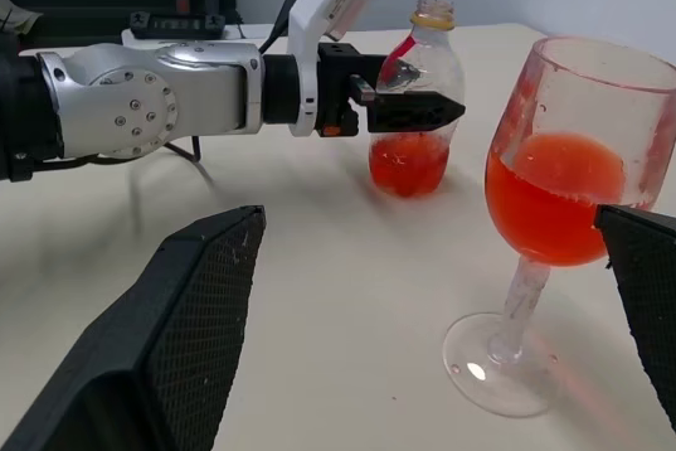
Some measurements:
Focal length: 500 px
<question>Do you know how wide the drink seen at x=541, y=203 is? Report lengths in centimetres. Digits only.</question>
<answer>5.3</answer>
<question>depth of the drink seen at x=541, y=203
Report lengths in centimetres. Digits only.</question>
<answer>19.2</answer>
